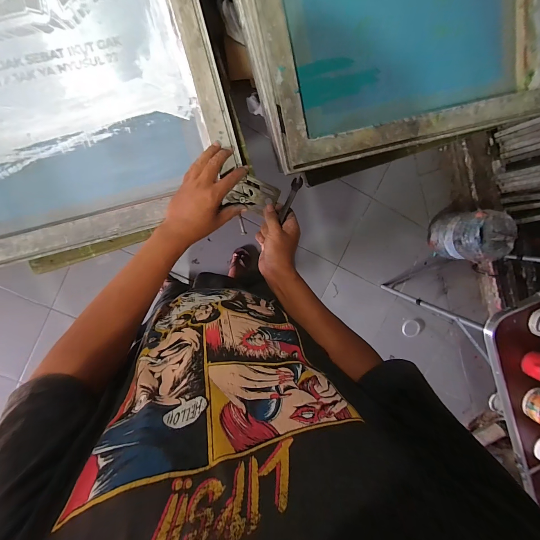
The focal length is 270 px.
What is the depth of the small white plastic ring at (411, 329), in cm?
160.2
